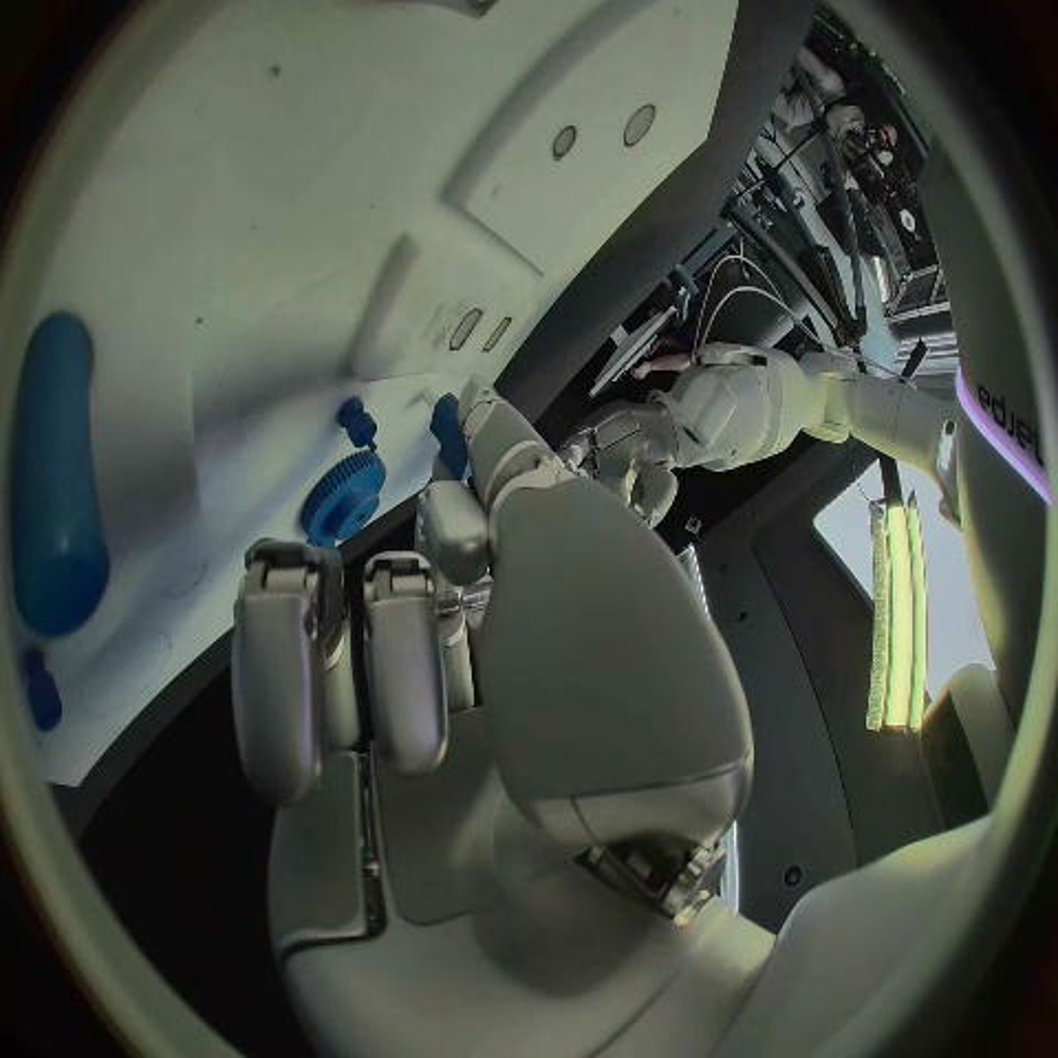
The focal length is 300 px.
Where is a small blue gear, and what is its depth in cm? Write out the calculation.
Pixel: (340, 505)
Endpoints: (309, 534), (381, 463)
Apparent size = √((381 − 309)² + (534 − 463)²) = 101 px
True size ≈ 5.6 cm
Depth = focal length × true size ÷ apparent size = 300 × 5.6 ÷ 101 = 16.6 cm
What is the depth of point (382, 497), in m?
0.250
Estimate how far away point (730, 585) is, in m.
2.059
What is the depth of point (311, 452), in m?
0.119
